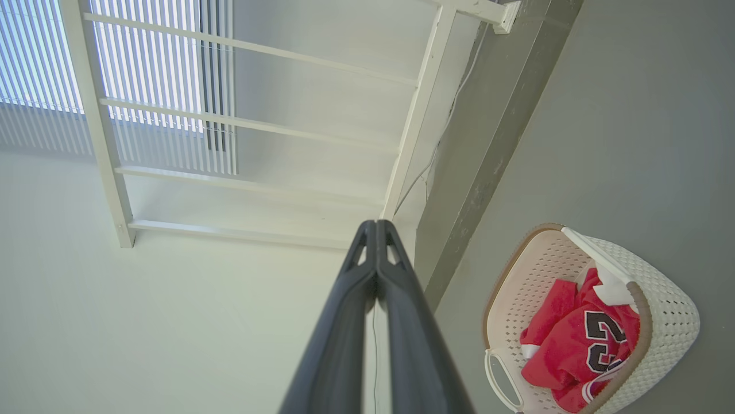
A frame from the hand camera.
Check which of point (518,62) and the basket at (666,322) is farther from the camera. point (518,62)
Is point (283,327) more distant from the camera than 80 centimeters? Yep
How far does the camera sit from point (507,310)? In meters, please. Close to 0.535 meters.
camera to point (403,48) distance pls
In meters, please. Looks like 0.938 meters.
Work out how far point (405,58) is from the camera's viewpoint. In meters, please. 0.954 meters or so.
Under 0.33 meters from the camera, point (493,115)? Nope
